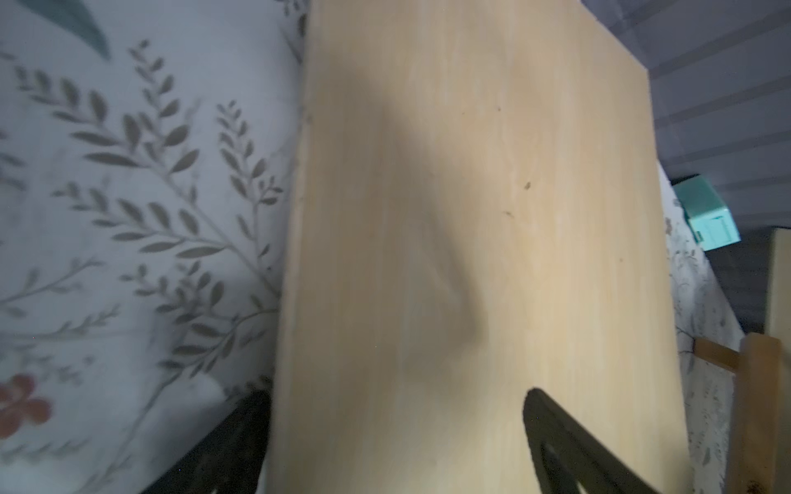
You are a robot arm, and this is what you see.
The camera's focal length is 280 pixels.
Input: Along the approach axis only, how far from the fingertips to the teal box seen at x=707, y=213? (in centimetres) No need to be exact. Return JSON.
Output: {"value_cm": 22}
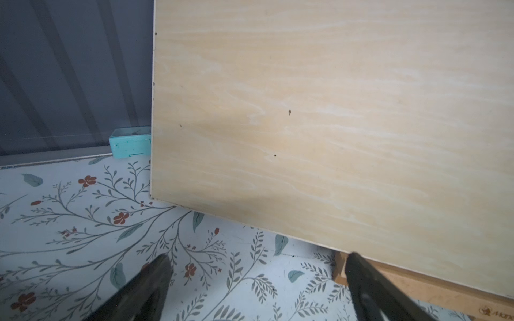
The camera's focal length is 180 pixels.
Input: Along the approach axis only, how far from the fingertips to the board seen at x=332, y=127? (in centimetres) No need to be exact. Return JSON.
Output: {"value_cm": 11}
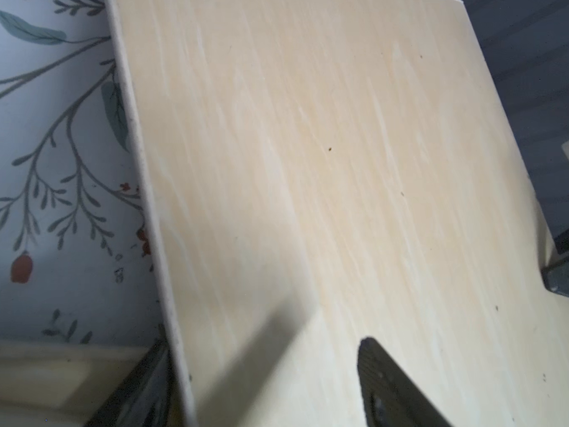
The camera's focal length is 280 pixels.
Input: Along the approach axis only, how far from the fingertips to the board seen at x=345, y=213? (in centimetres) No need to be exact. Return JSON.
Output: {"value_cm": 5}
